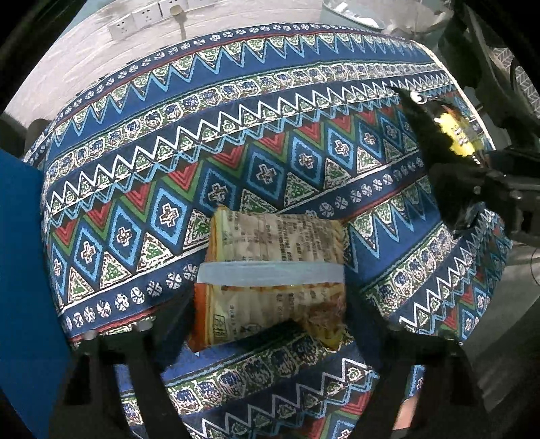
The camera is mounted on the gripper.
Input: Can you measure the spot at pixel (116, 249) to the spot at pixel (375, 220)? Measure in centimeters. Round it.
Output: 19 cm
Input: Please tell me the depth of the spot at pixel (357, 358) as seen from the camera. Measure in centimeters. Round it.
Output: 11 cm
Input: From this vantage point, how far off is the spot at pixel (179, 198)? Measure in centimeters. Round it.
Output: 13 cm
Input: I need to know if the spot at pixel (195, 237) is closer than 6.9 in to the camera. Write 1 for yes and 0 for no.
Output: 1
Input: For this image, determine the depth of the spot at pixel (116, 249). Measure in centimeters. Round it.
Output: 11 cm
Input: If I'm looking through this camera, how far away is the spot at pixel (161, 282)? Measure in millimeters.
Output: 116 mm
